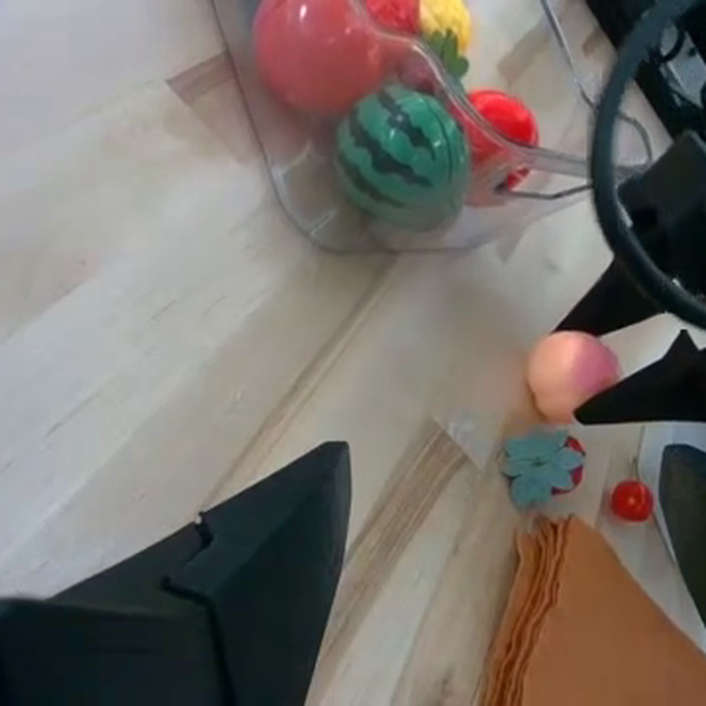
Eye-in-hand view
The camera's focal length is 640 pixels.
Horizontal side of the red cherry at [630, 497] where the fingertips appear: left
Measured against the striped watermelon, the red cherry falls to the right in the image.
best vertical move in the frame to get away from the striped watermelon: down
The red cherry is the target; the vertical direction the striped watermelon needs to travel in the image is down.
